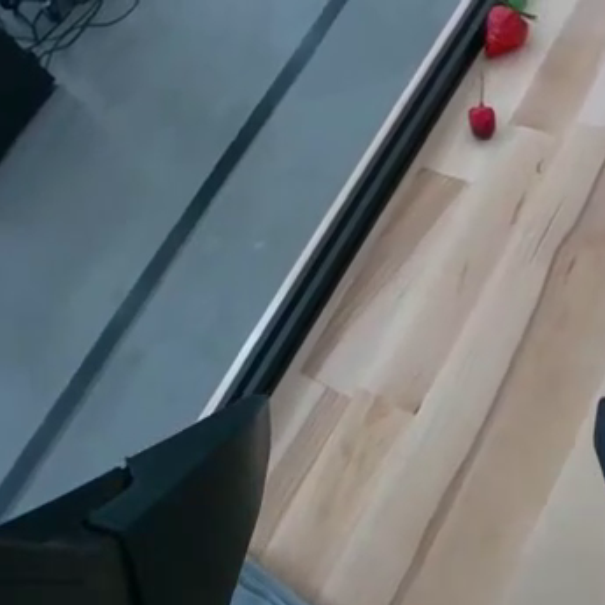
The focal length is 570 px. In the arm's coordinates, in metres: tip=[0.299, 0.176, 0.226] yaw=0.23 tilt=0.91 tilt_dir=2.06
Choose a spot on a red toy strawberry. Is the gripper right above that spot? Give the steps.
Red toy strawberry: pixel (505, 34)
Where the gripper would land: (540, 562)
Gap right in the image ~ 0.028 m, ignoring height (the point only appears left of the landing spot because of the viewpoint)
Gap up in the image ~ 0.358 m
Image right, in the arm's axes = (cos(yaw), sin(yaw)) = (cos(0.23), sin(0.23)) = (0.974, 0.228)
Image up, in the arm's axes = (-sin(yaw), cos(yaw)) = (-0.228, 0.974)
Move = gap right * image right + gap up * image up = 0.028 * (0.974, 0.228) + 0.358 * (-0.228, 0.974) = (-0.054, 0.355) m
Target = tip + move = (0.299, 0.176) + (-0.054, 0.355) = (0.245, 0.531) m
Length of the move = sqrt((-0.054)**2 + 0.355**2) = 0.359 m
Lined up (within 0.02 m)? 0.359 >= 0.02, so no
